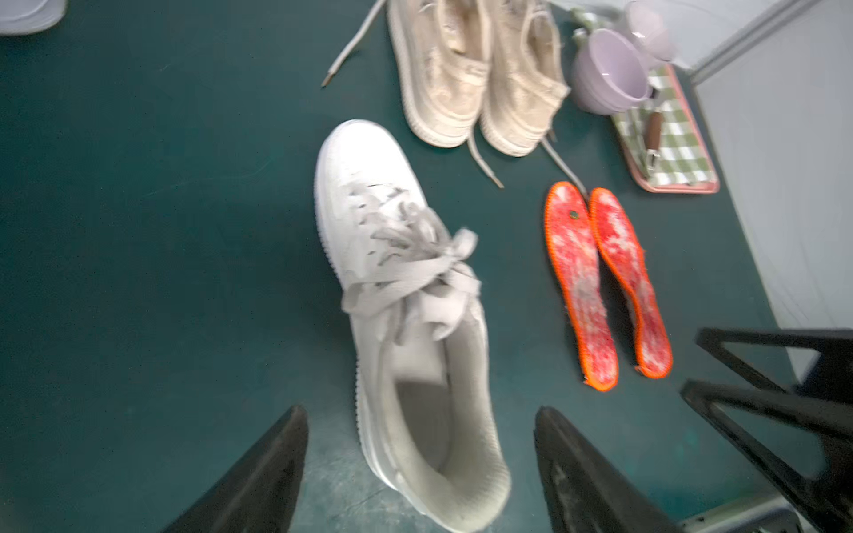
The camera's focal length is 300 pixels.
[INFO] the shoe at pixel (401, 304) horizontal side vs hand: Left
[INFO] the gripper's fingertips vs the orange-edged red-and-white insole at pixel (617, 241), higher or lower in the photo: Lower
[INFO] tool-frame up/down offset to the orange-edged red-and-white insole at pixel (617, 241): Down by 2.6 in
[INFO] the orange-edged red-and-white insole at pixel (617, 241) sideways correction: Right by 10.0 in
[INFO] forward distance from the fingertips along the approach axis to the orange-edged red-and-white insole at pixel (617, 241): 11.7 in
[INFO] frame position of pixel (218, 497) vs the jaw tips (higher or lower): Lower
